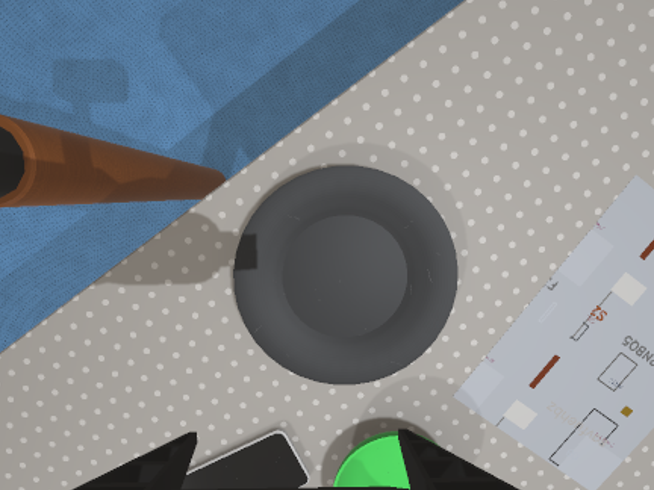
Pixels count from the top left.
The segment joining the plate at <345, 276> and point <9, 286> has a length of 50 inches.
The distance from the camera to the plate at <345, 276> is 15 inches.
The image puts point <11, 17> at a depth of 42 inches.
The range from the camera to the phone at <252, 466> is 16 inches.
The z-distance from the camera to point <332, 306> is 16 inches.
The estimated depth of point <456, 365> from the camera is 16 inches.
